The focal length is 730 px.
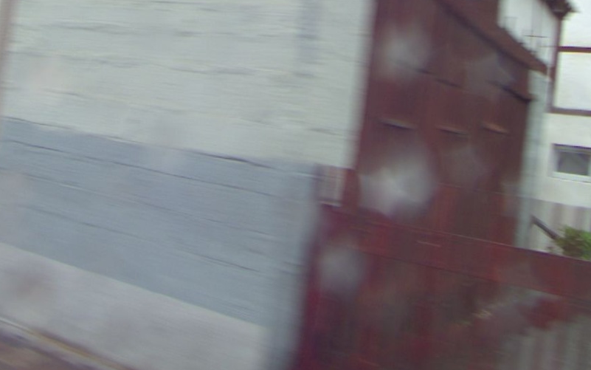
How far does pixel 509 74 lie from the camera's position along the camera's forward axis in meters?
7.89

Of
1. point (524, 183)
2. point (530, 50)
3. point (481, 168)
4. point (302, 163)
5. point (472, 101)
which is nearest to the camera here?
point (302, 163)

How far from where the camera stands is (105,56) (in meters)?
4.32

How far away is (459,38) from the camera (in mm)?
6181

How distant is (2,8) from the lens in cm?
508

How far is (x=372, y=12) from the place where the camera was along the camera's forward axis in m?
4.48

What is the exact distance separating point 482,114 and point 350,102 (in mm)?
3131

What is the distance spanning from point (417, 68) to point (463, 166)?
1.61 metres

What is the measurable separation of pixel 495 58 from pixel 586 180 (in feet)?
28.3

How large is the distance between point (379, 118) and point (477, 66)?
86.7 inches

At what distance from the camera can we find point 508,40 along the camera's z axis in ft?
24.5

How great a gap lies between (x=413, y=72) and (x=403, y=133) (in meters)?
0.70

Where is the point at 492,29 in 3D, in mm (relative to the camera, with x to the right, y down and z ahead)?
(1809, -1404, 6964)

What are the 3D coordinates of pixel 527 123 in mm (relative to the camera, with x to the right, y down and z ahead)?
(2701, -717, 9018)

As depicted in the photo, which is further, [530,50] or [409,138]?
[530,50]

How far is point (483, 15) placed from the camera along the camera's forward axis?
6633 mm

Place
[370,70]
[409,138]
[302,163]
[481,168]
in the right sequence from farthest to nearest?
1. [481,168]
2. [409,138]
3. [370,70]
4. [302,163]

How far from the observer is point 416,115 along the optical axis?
215 inches

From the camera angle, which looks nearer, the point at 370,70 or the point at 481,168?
the point at 370,70

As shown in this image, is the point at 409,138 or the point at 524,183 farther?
the point at 524,183

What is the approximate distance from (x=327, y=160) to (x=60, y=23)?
191 cm

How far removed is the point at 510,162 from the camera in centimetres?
849

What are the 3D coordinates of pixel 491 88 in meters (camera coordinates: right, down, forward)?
(1.86, -0.91, 7.27)
